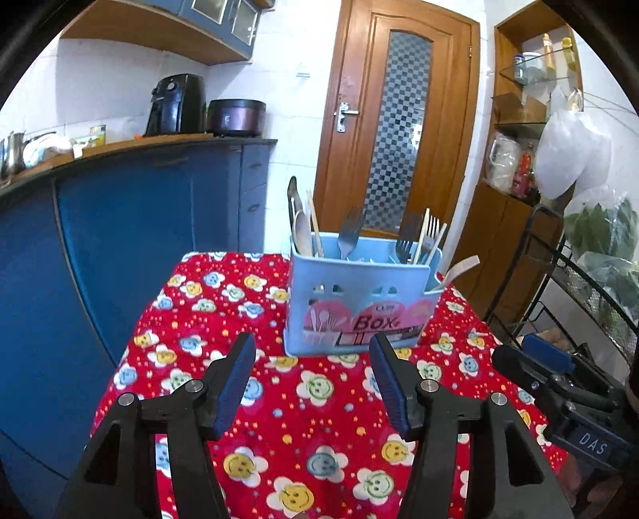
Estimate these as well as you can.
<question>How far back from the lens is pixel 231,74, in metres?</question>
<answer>Seen from the camera, pixel 231,74 lies at a depth of 1.090 m.</answer>
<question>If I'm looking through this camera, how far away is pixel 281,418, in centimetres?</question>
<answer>The camera is separated from pixel 281,418 by 21.4 cm.</answer>
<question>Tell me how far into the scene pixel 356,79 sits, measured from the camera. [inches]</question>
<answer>Pixel 356,79 appears at a camera distance of 40.5 in.</answer>
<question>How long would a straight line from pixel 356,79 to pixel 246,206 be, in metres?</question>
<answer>distance from pixel 356,79 to pixel 246,206 is roughly 0.939 m</answer>
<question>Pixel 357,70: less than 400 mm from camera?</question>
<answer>Nope.</answer>
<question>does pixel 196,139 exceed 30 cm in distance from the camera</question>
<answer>Yep.</answer>
